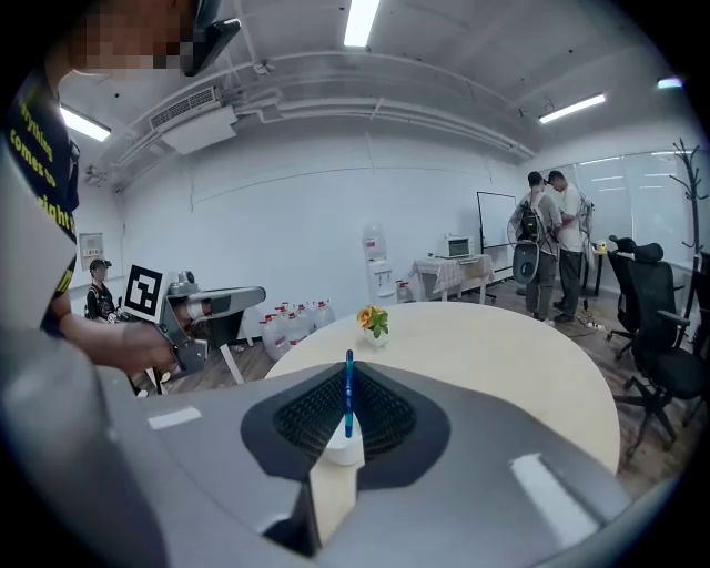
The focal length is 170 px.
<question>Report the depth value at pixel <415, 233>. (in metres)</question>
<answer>2.32</answer>
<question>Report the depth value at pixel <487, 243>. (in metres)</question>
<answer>2.27</answer>
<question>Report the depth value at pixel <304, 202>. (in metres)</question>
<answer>1.98</answer>
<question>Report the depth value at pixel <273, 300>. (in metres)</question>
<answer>2.12</answer>
